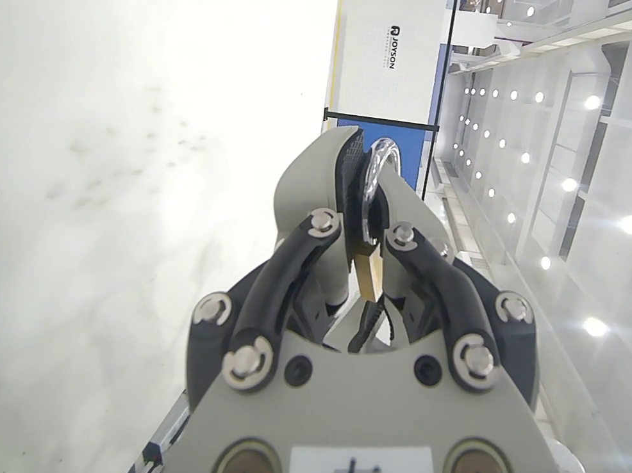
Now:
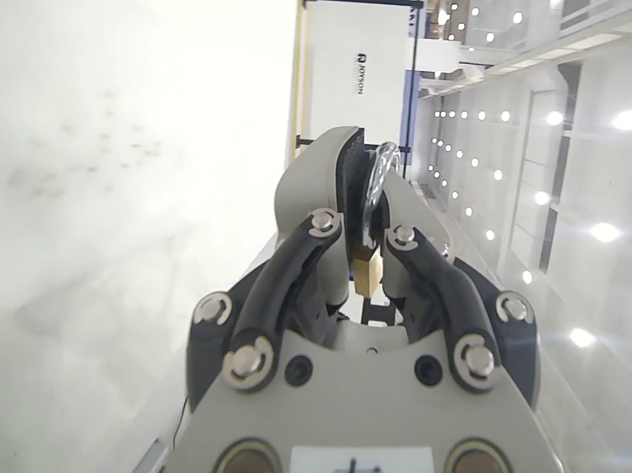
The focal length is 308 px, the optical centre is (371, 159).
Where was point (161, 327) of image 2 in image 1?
hidden
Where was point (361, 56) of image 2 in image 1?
[394, 29]
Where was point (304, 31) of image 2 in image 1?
[341, 0]
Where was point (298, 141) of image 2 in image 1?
[326, 113]
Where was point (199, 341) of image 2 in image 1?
on the gripper
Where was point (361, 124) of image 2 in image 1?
[389, 99]
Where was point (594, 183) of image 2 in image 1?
[628, 174]
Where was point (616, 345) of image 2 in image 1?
[630, 338]
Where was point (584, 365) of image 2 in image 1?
[594, 355]
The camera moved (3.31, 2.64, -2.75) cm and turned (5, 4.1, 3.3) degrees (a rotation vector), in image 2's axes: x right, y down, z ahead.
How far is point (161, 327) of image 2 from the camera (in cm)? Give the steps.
In image 1: hidden, so can't triangulate
Estimated depth ~ 30.5 cm
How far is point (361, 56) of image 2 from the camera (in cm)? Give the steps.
In image 1: (394, 29)
Lens distortion: small
Without the rotation = (394, 29) rotated by (-5, -4.1, -3.3) degrees = (365, 59)
Parallax in x = 365 - 361 = 4 px, too small to triangulate
Estimated depth ~ 274.0 cm
